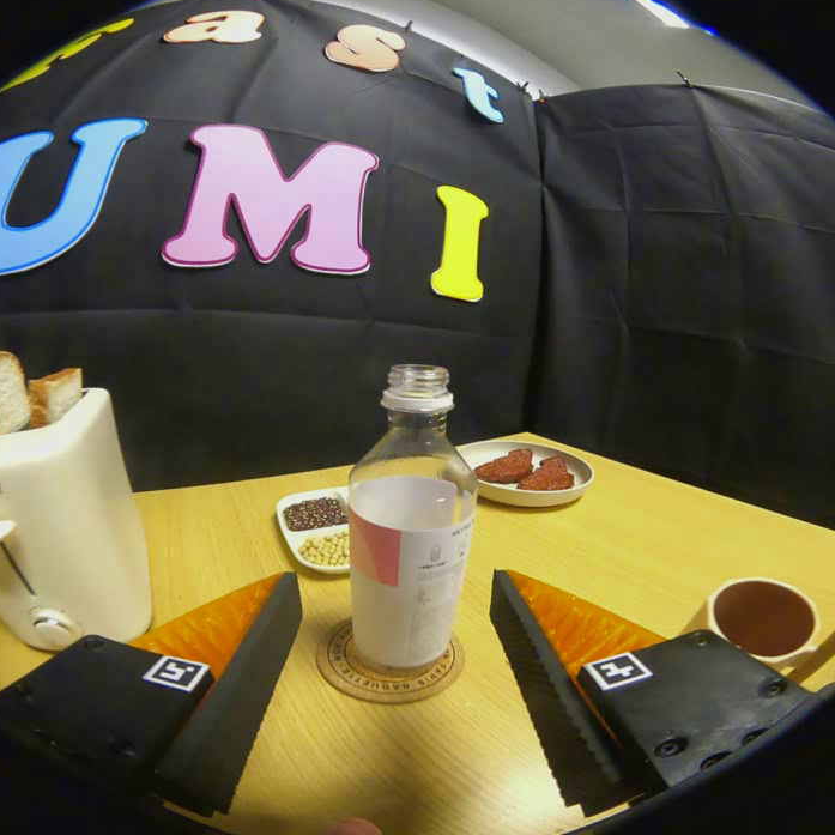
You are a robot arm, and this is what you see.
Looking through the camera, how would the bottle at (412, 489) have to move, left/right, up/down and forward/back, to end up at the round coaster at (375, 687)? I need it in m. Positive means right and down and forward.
[-0.020, +0.147, +0.024]
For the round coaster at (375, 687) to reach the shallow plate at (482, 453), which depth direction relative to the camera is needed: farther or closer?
farther
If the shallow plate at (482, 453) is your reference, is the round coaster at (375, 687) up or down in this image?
down
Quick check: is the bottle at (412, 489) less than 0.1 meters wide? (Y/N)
Y
